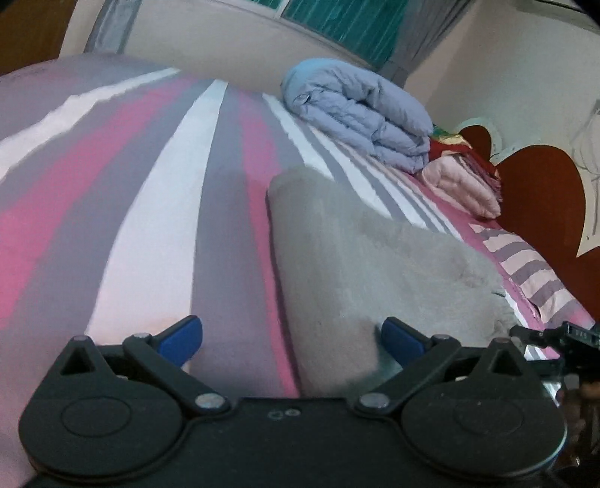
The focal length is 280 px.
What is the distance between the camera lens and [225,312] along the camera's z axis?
0.151 meters

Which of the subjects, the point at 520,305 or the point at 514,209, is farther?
the point at 514,209

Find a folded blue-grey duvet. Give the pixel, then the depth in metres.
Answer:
[360,113], 0.806 metres

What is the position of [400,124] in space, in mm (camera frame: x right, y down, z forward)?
(369, -454, 839)

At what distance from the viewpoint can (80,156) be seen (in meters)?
0.195

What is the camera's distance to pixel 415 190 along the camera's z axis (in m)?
0.758

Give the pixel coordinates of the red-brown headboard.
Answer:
(540, 195)

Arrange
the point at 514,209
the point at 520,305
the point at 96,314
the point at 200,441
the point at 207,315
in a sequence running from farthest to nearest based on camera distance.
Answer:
1. the point at 514,209
2. the point at 520,305
3. the point at 207,315
4. the point at 96,314
5. the point at 200,441

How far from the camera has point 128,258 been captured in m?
0.146

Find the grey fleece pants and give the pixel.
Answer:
(360, 263)

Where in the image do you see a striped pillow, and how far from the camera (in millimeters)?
(533,270), 659 millimeters

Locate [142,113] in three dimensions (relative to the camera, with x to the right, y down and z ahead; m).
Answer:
(-0.226, -0.211, 0.332)

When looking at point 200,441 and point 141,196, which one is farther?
point 141,196

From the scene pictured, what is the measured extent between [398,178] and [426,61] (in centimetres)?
150.7

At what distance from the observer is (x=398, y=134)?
864 millimetres

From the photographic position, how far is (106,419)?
0.045m

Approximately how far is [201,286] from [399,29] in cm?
201.1

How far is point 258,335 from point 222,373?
3.4 centimetres

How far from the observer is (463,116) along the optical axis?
4.533 feet

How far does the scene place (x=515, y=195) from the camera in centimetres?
101.4

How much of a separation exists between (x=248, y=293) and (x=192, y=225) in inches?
2.77
